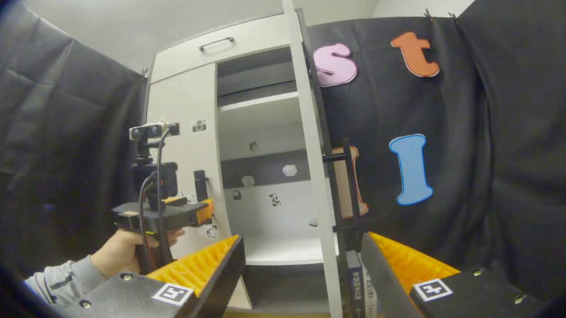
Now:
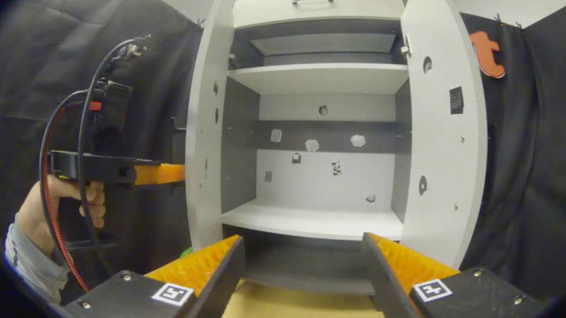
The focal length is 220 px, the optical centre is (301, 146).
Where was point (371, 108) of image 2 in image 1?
[296, 136]
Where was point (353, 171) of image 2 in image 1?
[291, 199]
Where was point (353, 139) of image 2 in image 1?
[285, 169]
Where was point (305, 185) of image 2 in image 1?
[250, 218]
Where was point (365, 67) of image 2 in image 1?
[266, 100]
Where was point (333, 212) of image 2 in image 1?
[281, 242]
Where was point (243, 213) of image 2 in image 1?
hidden
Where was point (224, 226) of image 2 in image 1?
hidden
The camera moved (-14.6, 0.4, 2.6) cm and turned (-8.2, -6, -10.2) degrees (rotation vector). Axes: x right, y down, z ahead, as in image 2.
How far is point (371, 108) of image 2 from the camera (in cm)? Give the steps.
Same point in image 1: (296, 136)
Lens distortion: too large to triangulate
Estimated depth ≈ 65.2 cm
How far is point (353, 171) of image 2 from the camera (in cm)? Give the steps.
Same point in image 1: (291, 199)
Lens distortion: too large to triangulate
Estimated depth ≈ 66.5 cm
